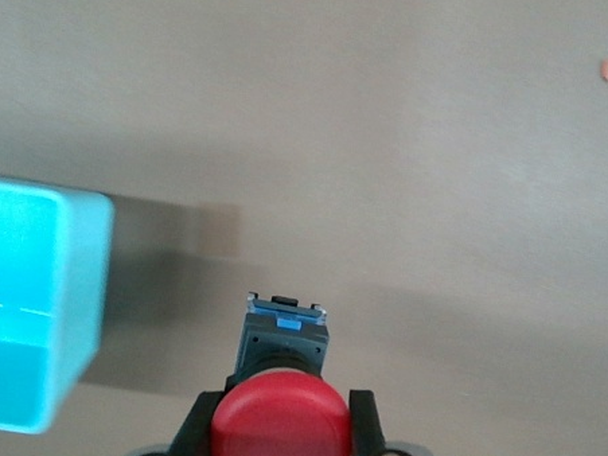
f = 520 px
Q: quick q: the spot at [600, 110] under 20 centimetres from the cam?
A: no
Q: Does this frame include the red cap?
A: yes
